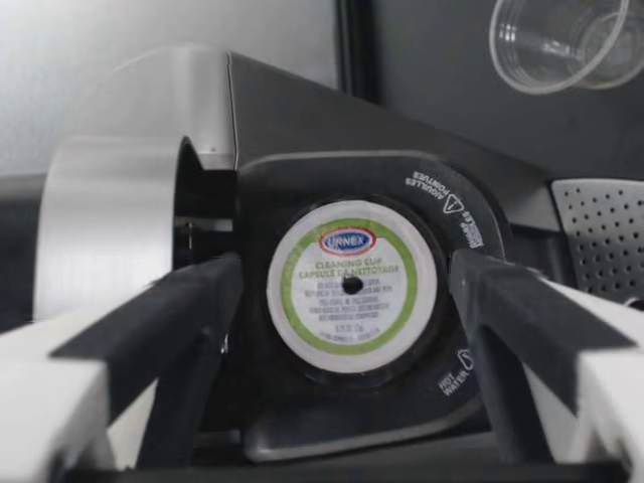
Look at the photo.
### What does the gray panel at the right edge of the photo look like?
It is covered in a regular pattern of small dots or holes.

### Next: point (319, 421) or point (583, 277), which is closer to the camera?
point (319, 421)

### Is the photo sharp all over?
No, it's somewhat soft, and the gripper fingers are blurry.

### Report the point-to-point distance between the capsule seen at (352, 286) and point (310, 51).
~0.499 meters

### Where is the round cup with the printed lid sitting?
It is sitting in the round holder of an open black and silver machine that looks like a coffee maker.

